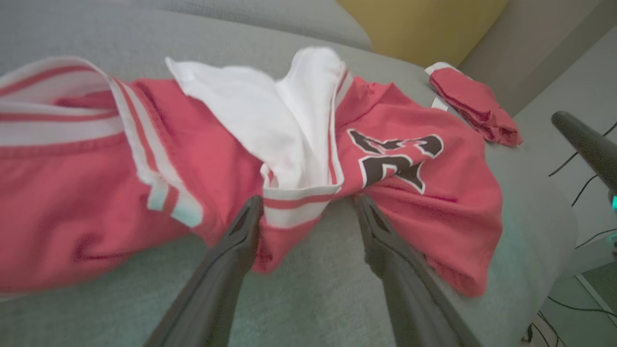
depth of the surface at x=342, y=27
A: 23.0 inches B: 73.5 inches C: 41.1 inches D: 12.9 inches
A
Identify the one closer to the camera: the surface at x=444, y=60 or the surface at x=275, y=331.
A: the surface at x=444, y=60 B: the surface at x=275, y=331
B
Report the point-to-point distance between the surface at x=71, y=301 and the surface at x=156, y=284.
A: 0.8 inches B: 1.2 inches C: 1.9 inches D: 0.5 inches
B
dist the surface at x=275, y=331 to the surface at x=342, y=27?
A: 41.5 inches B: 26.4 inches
B
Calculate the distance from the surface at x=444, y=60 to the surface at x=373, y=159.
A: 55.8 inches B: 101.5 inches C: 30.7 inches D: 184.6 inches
C
